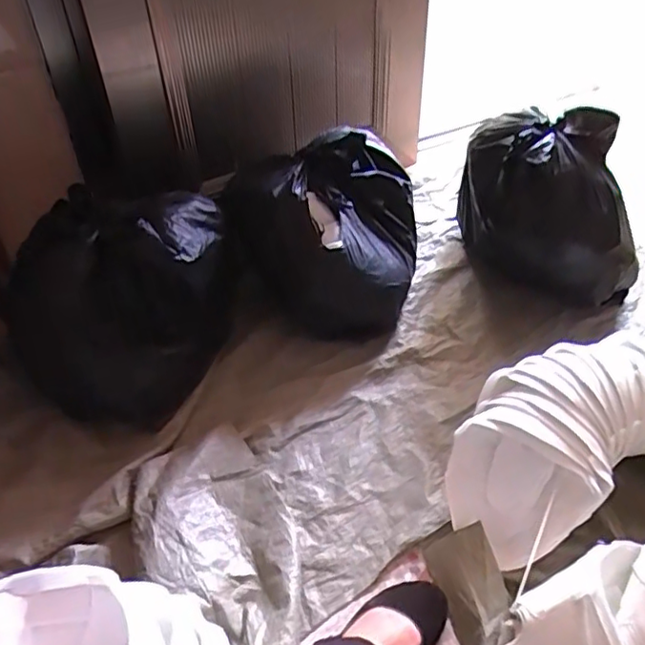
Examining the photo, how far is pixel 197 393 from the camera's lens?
41.28 inches

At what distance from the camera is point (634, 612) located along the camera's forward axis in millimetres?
673

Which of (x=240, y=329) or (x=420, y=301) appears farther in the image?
(x=420, y=301)

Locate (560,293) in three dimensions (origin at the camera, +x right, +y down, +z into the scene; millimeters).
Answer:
(447, -55, 1138)

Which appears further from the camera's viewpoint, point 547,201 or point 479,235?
point 479,235

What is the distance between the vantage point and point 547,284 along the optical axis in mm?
1131

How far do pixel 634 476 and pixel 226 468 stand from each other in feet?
1.985

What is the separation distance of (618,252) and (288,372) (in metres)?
0.632

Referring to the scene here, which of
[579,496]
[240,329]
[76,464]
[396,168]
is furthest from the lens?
[396,168]

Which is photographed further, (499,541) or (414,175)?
(414,175)

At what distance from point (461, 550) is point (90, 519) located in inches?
20.55

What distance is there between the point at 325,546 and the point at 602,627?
0.365m

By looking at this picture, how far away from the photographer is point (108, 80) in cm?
112.4

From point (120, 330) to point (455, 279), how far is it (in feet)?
2.301

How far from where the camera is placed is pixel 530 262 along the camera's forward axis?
1.139 m

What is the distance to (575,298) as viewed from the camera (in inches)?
45.09

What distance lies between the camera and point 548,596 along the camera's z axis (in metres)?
0.713

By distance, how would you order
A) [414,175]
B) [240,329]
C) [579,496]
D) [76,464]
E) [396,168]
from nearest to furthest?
[579,496], [76,464], [240,329], [396,168], [414,175]

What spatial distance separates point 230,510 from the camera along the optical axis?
889mm

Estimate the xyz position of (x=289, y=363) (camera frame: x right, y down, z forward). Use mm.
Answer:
(-61, 75, 1126)

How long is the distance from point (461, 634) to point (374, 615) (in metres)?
0.119

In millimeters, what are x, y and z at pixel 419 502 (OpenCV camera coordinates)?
(145, 268, 905)

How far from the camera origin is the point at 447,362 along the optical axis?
3.682 feet
